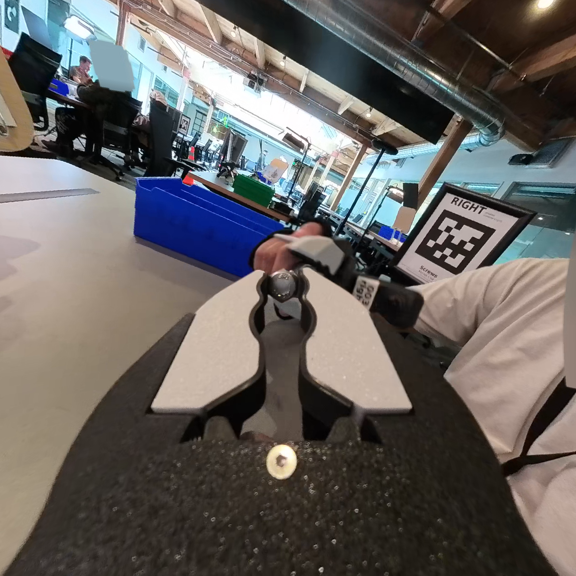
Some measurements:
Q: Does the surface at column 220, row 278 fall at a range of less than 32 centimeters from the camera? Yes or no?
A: no
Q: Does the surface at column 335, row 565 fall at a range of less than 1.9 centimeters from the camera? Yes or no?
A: no
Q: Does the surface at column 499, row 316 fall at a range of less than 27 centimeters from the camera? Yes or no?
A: no
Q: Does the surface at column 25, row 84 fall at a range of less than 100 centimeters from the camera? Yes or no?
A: no
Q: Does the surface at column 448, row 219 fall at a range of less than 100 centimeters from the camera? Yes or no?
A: yes
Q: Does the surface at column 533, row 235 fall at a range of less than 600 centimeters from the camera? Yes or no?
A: yes
